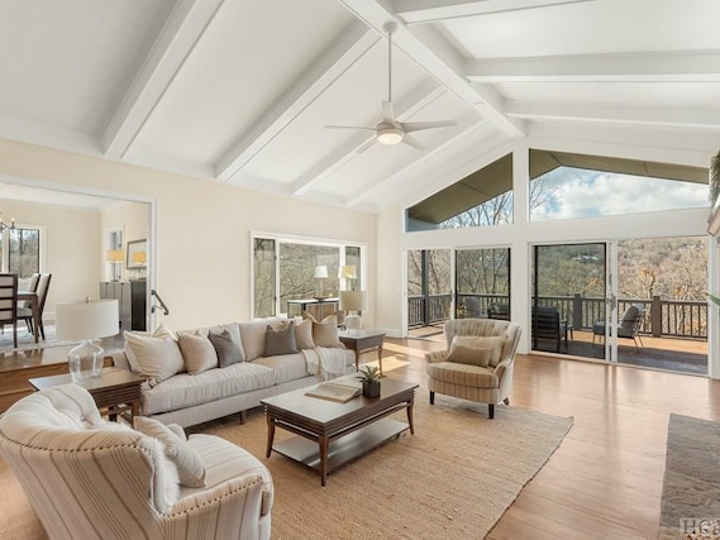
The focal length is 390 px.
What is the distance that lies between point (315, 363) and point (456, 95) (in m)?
3.81

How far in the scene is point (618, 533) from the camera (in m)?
2.17

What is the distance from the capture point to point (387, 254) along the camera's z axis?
8.96 metres

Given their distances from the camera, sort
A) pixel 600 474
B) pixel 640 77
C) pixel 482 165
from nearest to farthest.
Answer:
pixel 600 474
pixel 640 77
pixel 482 165

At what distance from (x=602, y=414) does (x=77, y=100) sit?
639 centimetres

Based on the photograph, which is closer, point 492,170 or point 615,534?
point 615,534

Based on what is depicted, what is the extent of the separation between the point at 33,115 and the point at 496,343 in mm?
5602

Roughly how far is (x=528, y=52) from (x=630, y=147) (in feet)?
9.44

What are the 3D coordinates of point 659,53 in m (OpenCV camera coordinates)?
(2.89, -2.09, 3.82)

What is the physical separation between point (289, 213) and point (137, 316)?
9.91 feet

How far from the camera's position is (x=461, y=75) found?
4.59 m

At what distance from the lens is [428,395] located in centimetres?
456

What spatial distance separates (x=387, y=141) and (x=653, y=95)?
345cm

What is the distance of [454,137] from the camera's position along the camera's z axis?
670 centimetres

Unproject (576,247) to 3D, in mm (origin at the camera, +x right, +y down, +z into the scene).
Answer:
(3582, -379, 6547)

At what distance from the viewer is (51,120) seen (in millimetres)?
4430

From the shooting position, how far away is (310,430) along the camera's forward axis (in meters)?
2.73

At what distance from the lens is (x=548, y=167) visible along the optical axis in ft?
22.5

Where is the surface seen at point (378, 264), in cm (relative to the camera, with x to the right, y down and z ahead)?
(43, -12, 910)

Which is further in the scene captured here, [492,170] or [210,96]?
[492,170]

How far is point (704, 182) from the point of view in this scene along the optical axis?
5482 millimetres

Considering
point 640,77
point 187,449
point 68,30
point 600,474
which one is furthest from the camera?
point 640,77

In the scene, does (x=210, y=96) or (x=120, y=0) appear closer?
(x=120, y=0)
